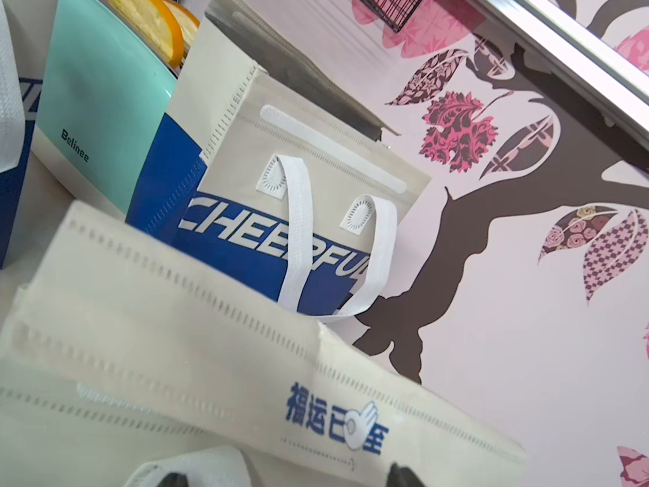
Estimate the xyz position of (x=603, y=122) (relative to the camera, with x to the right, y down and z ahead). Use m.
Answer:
(0.267, -0.107, 0.414)

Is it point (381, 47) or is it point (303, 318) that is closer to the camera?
point (303, 318)

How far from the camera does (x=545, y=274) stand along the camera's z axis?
0.452m

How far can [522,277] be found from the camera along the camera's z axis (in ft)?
1.519

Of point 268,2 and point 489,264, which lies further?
point 268,2

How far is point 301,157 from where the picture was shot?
0.290 meters

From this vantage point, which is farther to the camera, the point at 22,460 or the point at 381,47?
the point at 381,47

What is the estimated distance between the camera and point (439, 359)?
51.8 cm

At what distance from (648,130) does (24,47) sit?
0.488m

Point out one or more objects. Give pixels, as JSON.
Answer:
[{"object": "white handle", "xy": [221, 467]}]

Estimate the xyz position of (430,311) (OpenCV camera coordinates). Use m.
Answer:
(0.135, 0.084, 0.518)

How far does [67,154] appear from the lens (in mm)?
426

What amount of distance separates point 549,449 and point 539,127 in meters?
0.341

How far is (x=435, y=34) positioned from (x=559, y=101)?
0.491 ft

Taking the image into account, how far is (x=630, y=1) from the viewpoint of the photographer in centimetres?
38.9

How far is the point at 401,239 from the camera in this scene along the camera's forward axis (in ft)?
1.724

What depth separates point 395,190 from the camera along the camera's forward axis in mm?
346

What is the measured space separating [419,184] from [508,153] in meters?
0.158
